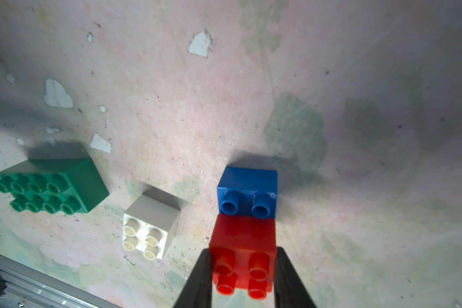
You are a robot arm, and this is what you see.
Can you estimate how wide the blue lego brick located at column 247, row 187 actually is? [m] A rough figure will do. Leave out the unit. 0.03
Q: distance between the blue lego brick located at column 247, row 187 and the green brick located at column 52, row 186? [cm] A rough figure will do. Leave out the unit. 13
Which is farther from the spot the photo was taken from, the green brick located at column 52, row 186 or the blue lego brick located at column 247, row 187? green brick
